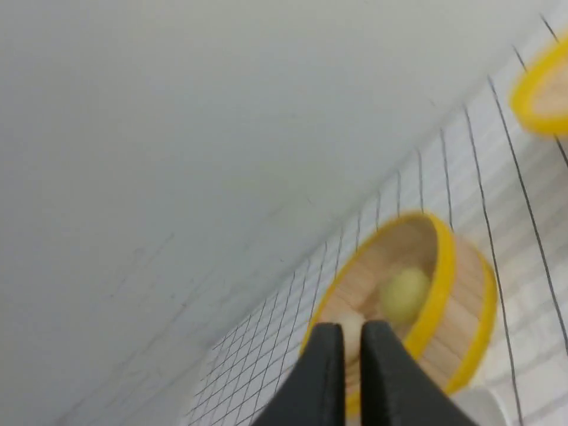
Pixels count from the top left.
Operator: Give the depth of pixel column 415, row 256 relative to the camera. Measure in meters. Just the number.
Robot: 0.559
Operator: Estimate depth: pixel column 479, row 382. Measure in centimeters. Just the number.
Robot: 41.7
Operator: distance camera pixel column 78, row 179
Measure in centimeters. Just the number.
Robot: 83.0
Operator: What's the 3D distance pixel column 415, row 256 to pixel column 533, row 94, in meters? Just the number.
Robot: 0.206
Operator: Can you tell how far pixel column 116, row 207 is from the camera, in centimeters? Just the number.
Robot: 85.5
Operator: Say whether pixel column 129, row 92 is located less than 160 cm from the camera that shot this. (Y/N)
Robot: Y
